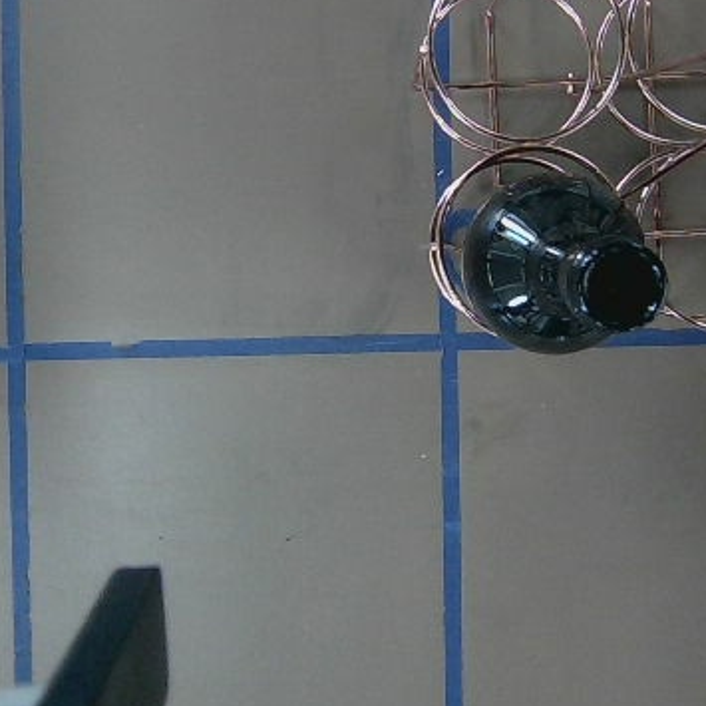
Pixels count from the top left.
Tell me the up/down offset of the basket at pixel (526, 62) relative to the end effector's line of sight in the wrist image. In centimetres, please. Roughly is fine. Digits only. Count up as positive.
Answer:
12
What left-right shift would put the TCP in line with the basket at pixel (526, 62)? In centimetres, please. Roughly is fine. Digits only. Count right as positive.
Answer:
7
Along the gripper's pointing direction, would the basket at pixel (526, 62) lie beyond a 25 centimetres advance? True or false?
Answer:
True
